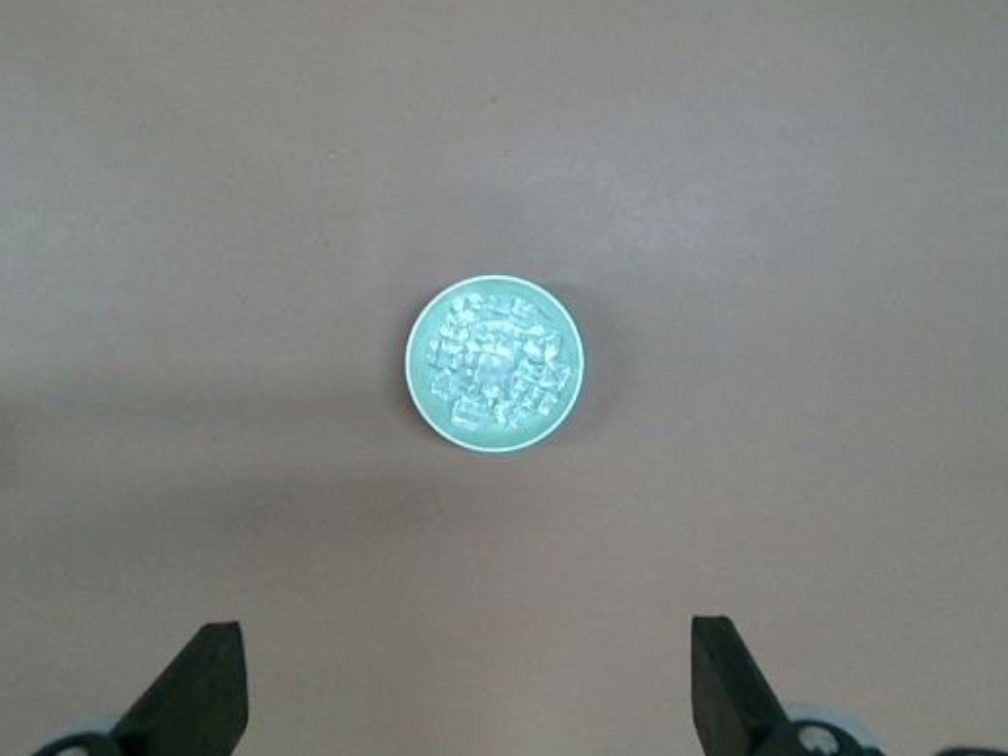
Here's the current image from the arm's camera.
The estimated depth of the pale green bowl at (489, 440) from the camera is 0.60 m.
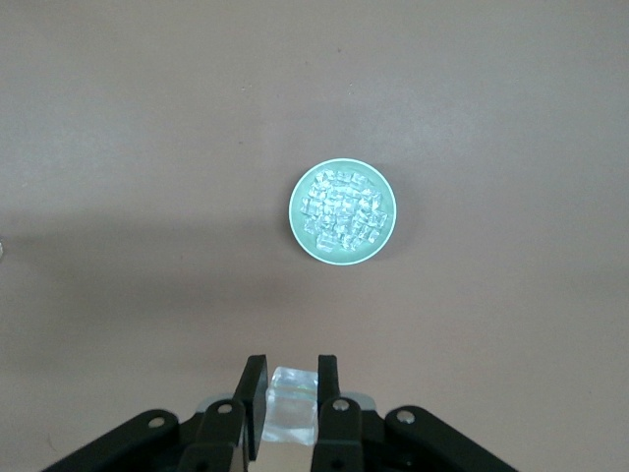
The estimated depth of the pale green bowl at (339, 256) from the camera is 0.51 m.
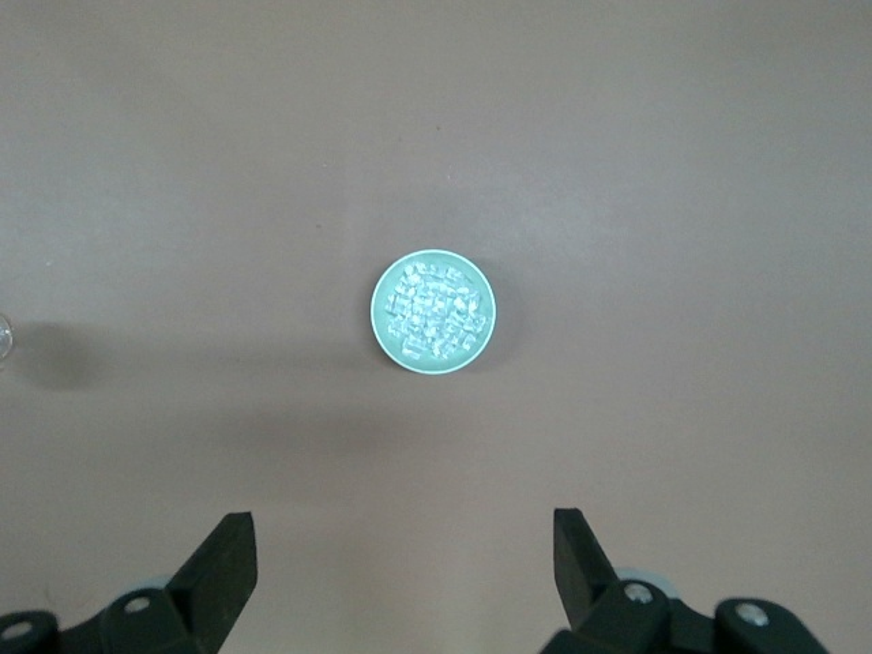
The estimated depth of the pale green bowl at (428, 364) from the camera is 0.59 m.
